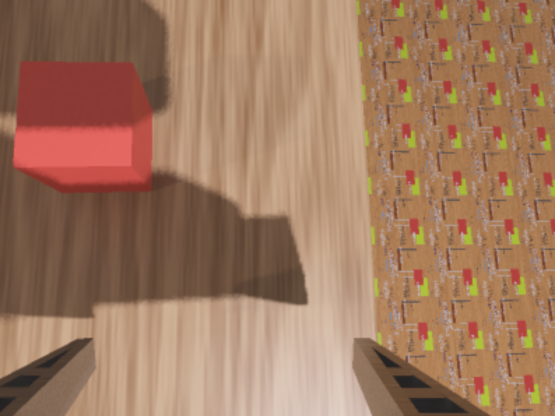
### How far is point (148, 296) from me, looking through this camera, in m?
0.14 meters

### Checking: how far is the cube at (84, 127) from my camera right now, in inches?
4 inches

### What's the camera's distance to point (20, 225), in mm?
137 millimeters

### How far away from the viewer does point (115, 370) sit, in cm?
13 centimeters

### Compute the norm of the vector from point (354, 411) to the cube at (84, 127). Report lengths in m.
0.14 meters

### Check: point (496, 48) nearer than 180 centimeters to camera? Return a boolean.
True

